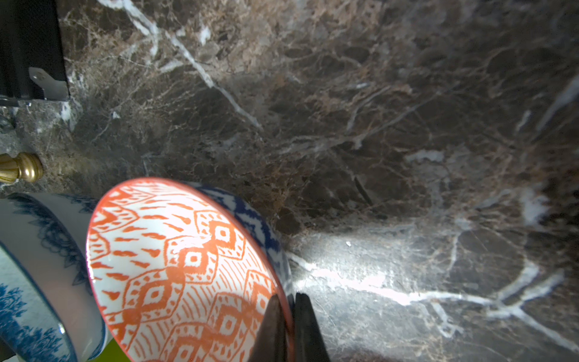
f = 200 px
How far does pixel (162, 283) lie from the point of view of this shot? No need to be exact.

Depth: 14 cm.

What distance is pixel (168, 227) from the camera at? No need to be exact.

Pixel (168, 227) sits about 13 cm away.

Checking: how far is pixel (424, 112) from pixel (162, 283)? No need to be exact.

Roughly 18 cm in a straight line.

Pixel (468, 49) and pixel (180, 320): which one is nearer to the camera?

Going with pixel (468, 49).

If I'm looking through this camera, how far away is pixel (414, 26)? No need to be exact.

Looks like 9 cm.

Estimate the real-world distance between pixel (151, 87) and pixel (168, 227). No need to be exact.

9 cm or so.

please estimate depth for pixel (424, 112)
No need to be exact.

9 cm.

